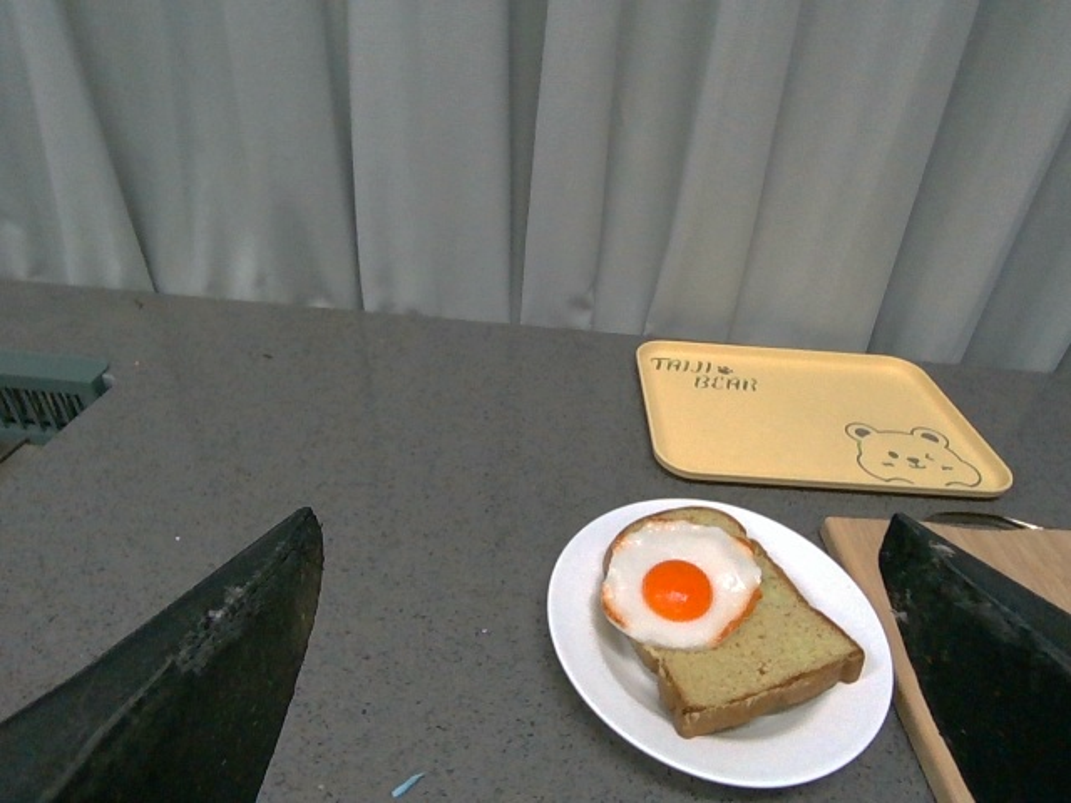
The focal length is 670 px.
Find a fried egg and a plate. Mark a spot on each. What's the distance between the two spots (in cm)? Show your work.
Fried egg: at (681, 581), depth ~ 38.0 cm
Plate: at (797, 745), depth ~ 33.8 cm
Difference in the image plane ~ 8.9 cm
Depth difference = 38.0 - 33.8 = 4.2 cm
Straight-line distance = sqrt(difference in the image plane**2 + depth difference**2) = sqrt(8.9**2 + 4.2**2) = 9.8 cm
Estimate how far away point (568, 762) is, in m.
0.34
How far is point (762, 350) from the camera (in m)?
0.73
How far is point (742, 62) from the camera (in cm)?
58.5
